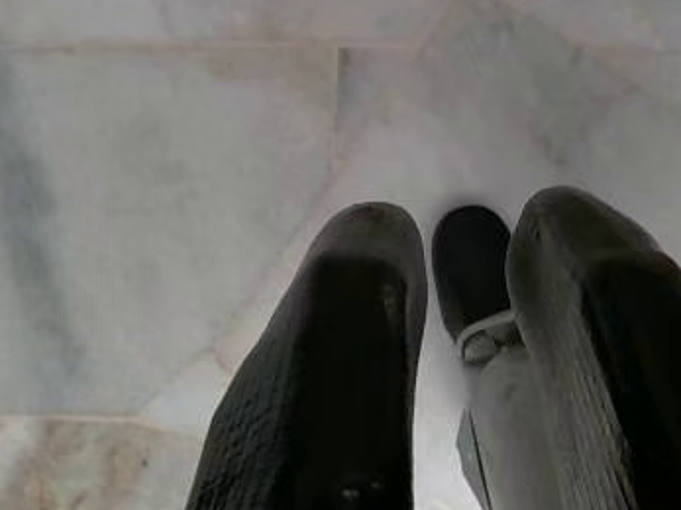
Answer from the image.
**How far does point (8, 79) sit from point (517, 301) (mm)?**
Approximately 688 mm.

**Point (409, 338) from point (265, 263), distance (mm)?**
Roughly 607 mm.

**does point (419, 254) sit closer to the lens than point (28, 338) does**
yes

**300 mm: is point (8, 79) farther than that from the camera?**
yes

